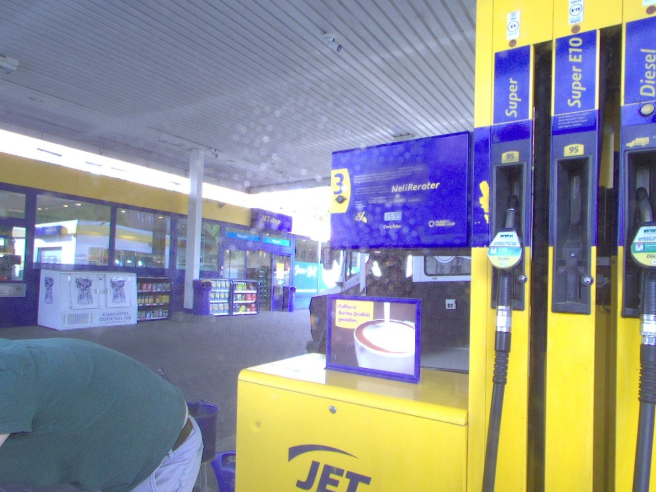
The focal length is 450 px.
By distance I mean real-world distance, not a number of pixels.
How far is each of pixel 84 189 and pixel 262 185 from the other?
7.53 meters

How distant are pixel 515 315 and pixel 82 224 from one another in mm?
15008

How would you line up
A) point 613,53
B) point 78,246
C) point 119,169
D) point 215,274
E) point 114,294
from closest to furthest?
point 613,53 → point 114,294 → point 215,274 → point 78,246 → point 119,169

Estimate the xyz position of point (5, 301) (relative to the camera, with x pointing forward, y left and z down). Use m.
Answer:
(9.22, 6.72, 1.11)

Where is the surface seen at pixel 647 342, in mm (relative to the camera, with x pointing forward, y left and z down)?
(4272, -3036, 890)

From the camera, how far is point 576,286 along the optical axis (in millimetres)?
1171

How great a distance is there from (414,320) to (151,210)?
29.8 feet

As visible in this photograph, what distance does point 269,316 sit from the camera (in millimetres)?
14644

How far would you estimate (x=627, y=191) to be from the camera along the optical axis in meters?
1.18

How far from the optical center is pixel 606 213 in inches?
49.0

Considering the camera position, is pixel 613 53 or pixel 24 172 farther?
pixel 24 172

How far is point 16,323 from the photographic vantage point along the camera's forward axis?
369 inches

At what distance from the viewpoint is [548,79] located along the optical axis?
44.5 inches

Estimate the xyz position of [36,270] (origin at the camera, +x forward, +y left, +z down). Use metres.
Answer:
(9.75, 6.39, 0.52)

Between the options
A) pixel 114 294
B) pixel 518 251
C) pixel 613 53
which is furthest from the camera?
pixel 114 294

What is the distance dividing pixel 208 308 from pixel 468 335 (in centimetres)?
851

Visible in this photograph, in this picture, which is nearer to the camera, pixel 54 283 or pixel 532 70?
pixel 532 70

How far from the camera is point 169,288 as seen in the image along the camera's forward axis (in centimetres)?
1201

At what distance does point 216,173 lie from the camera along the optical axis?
612 inches

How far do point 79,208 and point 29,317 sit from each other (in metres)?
3.83

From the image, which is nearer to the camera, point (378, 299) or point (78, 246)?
point (378, 299)

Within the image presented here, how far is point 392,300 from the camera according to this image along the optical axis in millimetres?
5788

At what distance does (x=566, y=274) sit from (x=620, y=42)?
538 millimetres
